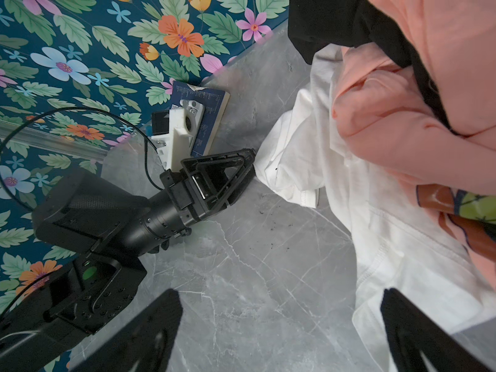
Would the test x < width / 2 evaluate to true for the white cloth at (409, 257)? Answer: No.
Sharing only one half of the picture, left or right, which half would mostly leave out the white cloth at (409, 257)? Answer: Left.
